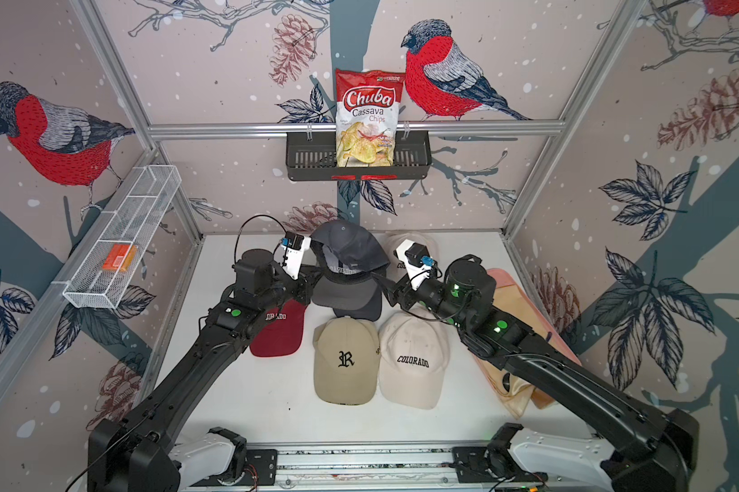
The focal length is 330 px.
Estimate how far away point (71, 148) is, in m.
0.711
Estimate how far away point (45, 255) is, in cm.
65.1
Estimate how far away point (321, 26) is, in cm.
79.0
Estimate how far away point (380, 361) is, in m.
0.909
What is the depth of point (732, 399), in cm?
57.7
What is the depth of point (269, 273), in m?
0.592
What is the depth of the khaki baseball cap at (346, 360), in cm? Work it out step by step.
Edge pixels: (313, 360), (379, 360)
Physical span: about 17.8 cm
Apparent span = 379 - 313 = 66 px
Distance from the camera = focal length * physical span / apparent span = 330 * 17.8 / 66 = 89.0 cm
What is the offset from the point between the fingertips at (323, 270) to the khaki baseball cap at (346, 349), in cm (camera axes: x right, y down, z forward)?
5.7, 21.2, 10.7
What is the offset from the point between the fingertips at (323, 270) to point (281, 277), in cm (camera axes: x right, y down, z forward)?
-8.2, 1.1, -9.0
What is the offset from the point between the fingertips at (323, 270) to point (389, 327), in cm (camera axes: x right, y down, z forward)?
17.8, 16.3, 15.2
